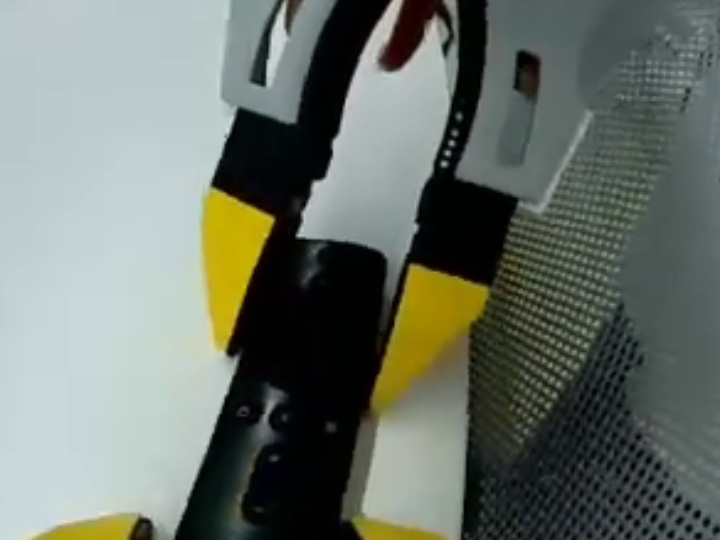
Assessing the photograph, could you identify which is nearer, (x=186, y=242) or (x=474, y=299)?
(x=474, y=299)

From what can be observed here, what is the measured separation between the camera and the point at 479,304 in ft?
0.43

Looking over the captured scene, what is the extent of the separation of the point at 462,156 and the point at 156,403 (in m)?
0.11

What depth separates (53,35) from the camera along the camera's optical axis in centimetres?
28.1

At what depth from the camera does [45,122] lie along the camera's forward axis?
8.70 inches

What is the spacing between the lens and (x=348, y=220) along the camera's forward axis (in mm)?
212

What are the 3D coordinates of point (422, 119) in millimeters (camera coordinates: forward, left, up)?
(272, -36, 80)

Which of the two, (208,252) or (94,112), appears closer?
(208,252)

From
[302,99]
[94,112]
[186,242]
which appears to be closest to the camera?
[302,99]

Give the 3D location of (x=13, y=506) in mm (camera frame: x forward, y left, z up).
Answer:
(114, 95, -70)

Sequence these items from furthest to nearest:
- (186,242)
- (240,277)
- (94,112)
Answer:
(94,112) > (186,242) > (240,277)

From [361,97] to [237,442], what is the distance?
20.5 centimetres

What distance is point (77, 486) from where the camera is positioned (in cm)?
12.4

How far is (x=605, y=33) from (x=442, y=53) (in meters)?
0.26

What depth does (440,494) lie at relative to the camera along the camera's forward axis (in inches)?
5.79

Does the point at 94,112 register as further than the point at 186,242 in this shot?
Yes

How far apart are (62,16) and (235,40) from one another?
287mm

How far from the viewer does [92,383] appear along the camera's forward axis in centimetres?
14.6

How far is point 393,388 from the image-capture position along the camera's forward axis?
0.15m

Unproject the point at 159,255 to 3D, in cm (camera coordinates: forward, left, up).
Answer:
(18.3, 7.4, 0.5)

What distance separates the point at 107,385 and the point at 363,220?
119 mm

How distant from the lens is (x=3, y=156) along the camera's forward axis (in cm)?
20.1

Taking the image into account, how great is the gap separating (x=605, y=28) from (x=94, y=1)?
1.226 ft
